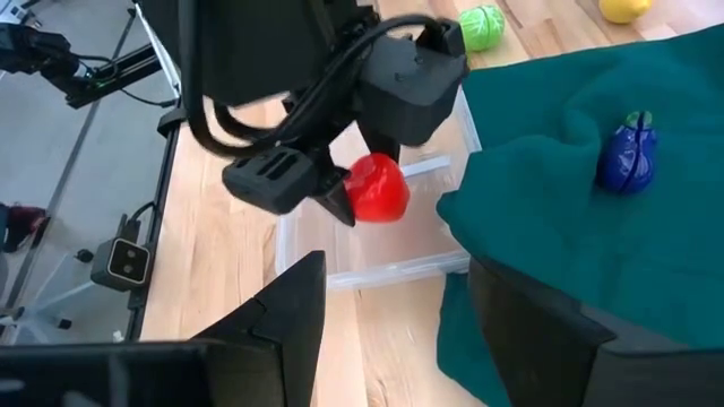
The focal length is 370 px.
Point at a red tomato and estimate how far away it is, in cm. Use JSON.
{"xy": [376, 185], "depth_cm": 28.6}
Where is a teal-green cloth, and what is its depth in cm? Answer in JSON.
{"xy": [627, 250], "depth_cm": 26.4}
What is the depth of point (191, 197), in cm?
46.6
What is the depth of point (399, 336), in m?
0.294
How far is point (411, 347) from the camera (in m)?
0.287
